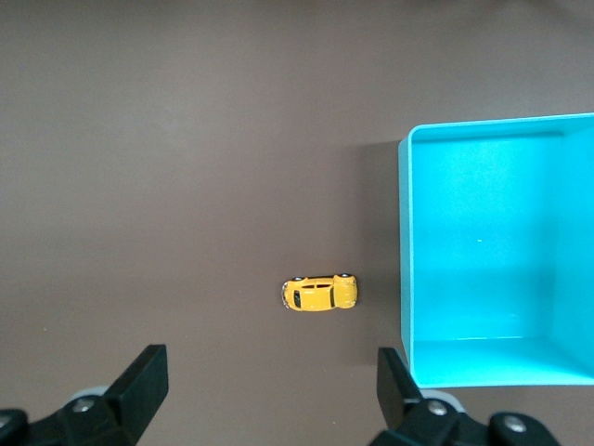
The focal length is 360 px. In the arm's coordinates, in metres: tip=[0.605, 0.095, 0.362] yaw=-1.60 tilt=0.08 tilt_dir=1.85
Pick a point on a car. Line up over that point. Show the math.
Car: pixel (320, 294)
Spot straight below the gripper: (308, 230)
Error right in the picture ≈ 0.016 m
Error up in the picture ≈ -0.085 m
Picture right, in the arm's axes = (cos(yaw), sin(yaw)) = (cos(-1.60), sin(-1.60)) = (-0.029, -1.000)
Picture up, in the arm's axes = (-sin(yaw), cos(yaw)) = (1.000, -0.029)
Move = error right × picture right + error up × picture up = 0.016 × (-0.029, -1.000) + (-0.085) × (1.000, -0.029) = (-0.085, -0.014) m
New position = tip + move = (0.605, 0.095) + (-0.085, -0.014) = (0.520, 0.081) m
Distance to move = √((-0.085)² + (-0.014)²) = 0.086 m
Lined up before moving (within 0.02 m)? 0.086 ≥ 0.02, so no
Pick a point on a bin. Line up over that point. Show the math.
Bin: pixel (406, 242)
Spot straight below the gripper: (308, 230)
Error right in the picture ≈ 0.125 m
Error up in the picture ≈ -0.006 m
Picture right, in the arm's axes = (cos(yaw), sin(yaw)) = (cos(-1.60), sin(-1.60)) = (-0.029, -1.000)
Picture up, in the arm's axes = (-sin(yaw), cos(yaw)) = (1.000, -0.029)
Move = error right × picture right + error up × picture up = 0.125 × (-0.029, -1.000) + (-0.006) × (1.000, -0.029) = (-0.010, -0.125) m
New position = tip + move = (0.605, 0.095) + (-0.010, -0.125) = (0.595, -0.030) m
Distance to move = √((-0.010)² + (-0.125)²) = 0.125 m
Lined up before moving (within 0.02 m)? 0.125 ≥ 0.02, so no
